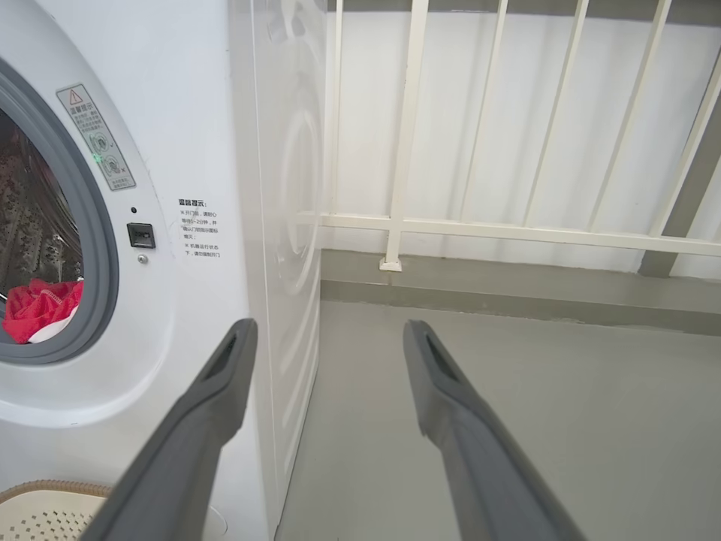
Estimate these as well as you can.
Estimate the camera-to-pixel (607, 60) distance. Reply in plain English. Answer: Approximately 118.7 centimetres.
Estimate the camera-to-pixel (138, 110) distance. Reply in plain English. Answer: Approximately 25.5 centimetres.
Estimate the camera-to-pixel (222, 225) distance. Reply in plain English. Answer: Approximately 28.7 centimetres.
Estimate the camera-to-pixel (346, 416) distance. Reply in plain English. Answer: Approximately 77.5 centimetres.
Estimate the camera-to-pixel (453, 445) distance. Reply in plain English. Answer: Approximately 7.4 centimetres.
